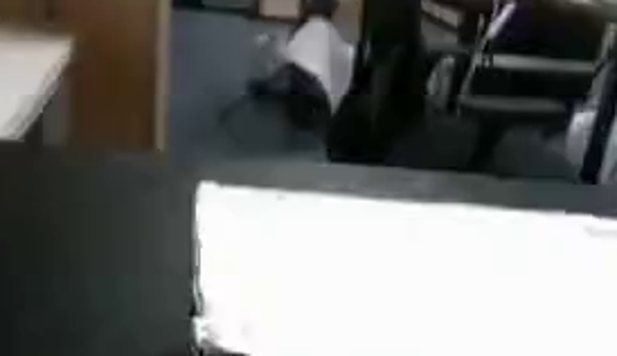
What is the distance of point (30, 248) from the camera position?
1.409 ft

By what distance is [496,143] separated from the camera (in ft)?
5.383

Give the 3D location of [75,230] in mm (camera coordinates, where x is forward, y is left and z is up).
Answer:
(460, 150, -34)

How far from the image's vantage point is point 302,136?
3.506 meters

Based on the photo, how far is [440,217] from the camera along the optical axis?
55.2cm

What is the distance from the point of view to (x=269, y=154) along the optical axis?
10.526 ft

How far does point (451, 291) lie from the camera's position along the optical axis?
1.451 ft

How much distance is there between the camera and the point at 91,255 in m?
0.432

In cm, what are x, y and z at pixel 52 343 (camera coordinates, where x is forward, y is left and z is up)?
(34.5, 12.4, -8.1)

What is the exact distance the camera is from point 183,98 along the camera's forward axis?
3851 mm

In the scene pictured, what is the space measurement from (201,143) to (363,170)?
2680mm

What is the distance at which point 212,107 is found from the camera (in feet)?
12.282

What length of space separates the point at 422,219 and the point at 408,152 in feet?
3.813

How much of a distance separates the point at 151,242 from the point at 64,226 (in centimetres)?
6.0

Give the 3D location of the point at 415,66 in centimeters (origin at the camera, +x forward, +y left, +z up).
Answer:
(168.5, -22.1, 24.1)
